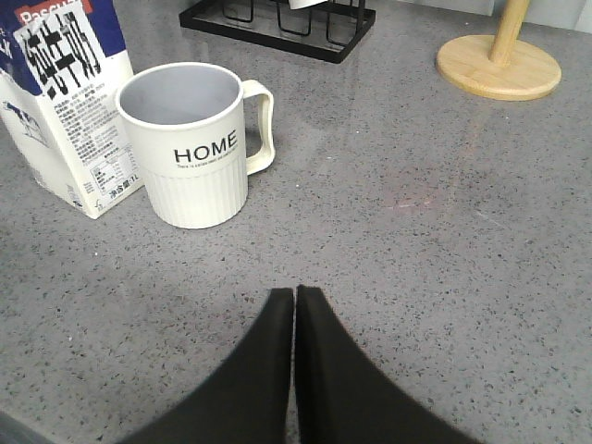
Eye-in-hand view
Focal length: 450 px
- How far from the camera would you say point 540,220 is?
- 361 mm
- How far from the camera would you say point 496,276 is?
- 321 mm
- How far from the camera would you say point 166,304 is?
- 298 mm
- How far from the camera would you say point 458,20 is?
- 622 mm
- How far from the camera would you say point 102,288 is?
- 306 mm
